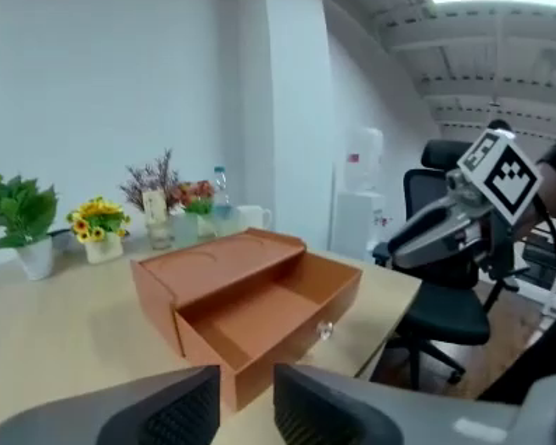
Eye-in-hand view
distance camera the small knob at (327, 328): roughly 215 millimeters
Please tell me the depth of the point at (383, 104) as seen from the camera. roughly 2370 millimeters
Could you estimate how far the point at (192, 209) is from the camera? roughly 649 millimeters
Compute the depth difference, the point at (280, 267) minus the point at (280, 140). roughly -733 millimeters
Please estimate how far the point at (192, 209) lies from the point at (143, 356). roughly 523 millimeters
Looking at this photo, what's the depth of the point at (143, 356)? roughly 180 millimeters
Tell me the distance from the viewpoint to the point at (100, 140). roughly 717 millimeters
